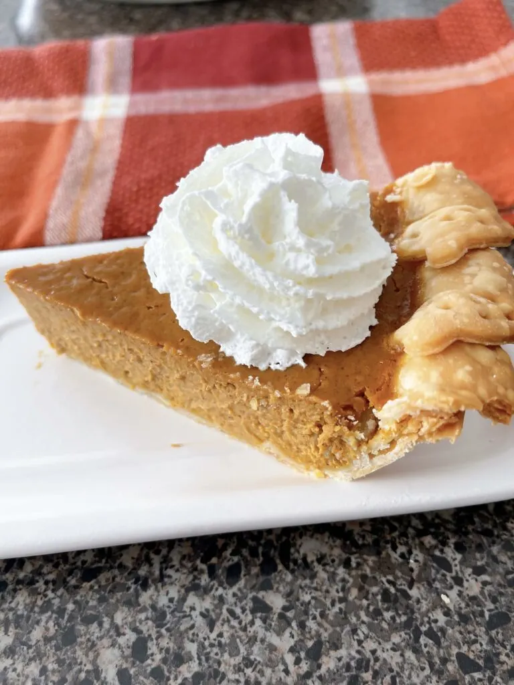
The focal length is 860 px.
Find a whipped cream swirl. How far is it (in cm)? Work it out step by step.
Location: (270, 253)
Edge pixels: (169, 195), (375, 318)
Span in pixels = √((375 − 169)² + (318 − 195)²) = 240 px
Real span ≈ 5.8 cm
Distance = focal length × real span ÷ span in pixels = 860 × 5.8 ÷ 240 = 20.8 cm
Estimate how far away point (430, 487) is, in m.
0.200
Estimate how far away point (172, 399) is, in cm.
23.7
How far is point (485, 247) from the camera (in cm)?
21.5
